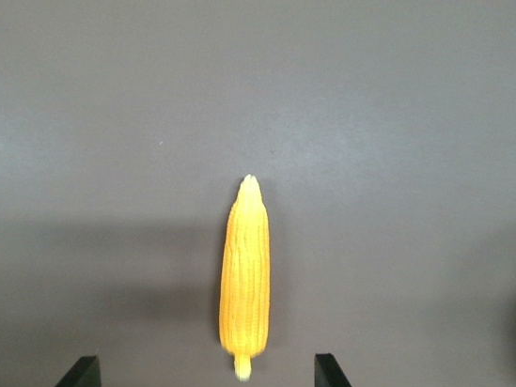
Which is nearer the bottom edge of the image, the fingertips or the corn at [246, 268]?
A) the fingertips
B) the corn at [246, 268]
A) the fingertips
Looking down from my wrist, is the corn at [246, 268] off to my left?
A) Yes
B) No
B) No
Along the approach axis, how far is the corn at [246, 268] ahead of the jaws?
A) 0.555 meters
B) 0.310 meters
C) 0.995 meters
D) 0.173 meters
D) 0.173 meters
